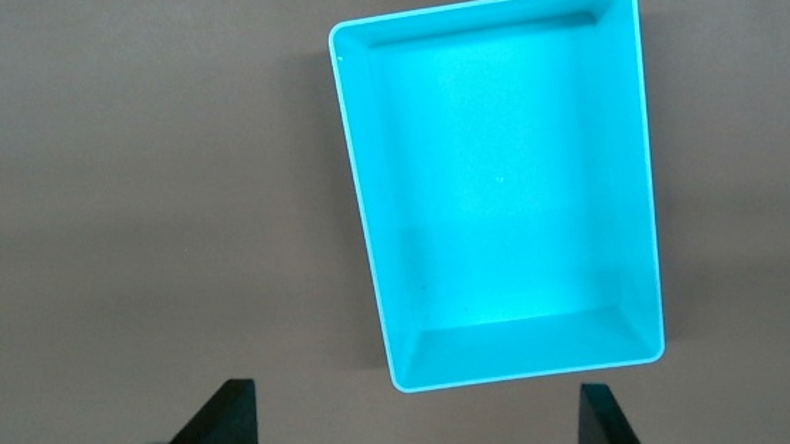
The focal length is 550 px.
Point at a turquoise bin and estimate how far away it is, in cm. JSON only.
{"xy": [494, 120], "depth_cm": 54.2}
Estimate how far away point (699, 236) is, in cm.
56.1
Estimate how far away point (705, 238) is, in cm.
56.1
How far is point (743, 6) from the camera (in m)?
0.519
